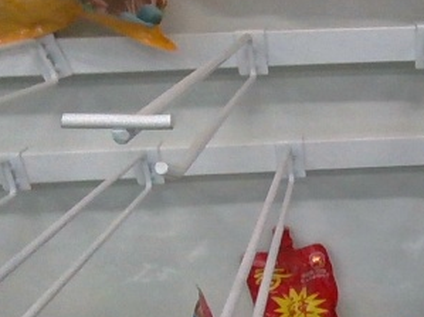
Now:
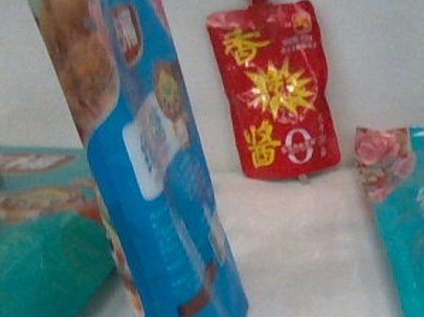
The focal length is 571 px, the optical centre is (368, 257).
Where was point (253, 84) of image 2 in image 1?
[277, 305]
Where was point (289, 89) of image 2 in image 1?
[307, 308]
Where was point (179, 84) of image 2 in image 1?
out of view
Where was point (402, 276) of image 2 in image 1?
out of view
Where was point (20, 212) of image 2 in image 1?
out of view
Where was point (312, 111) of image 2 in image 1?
out of view
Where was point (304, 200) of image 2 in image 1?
out of view
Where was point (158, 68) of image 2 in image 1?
out of view
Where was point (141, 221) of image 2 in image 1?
out of view
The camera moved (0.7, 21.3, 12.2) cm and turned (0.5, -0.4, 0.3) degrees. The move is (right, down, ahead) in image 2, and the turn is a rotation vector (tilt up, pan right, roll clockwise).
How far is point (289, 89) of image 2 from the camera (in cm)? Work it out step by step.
Same point in image 1: (307, 308)
Lens distortion: small
Corrected for the turn = (307, 308) rotated by (-0.5, 0.4, -0.3) degrees = (311, 313)
Disparity in y = 313 − 89 = 224 px
Pixels from centre = 313 − 257 = 56 px
Depth = (focal length × move down − pixels from centre × move ahead) / disparity = (571 × 21.3 − 56 × 12.2) / 224 = (12162.3 − 683.2) / 224 = 11479.1 / 224 = 51.2 cm
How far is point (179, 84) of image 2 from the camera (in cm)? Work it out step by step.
Same point in image 1: out of view, so can't triangulate
Depth ≈ 30.4 cm
